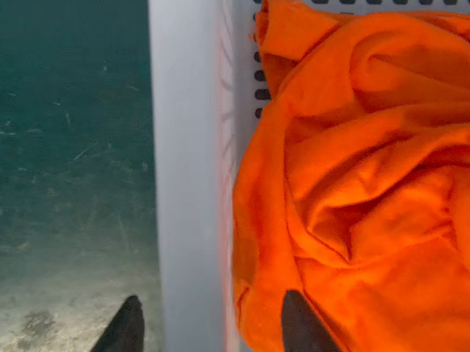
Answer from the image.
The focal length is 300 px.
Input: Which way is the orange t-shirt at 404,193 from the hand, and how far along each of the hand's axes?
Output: Right by 8.7 cm / up by 1.2 cm / forward by 4.5 cm
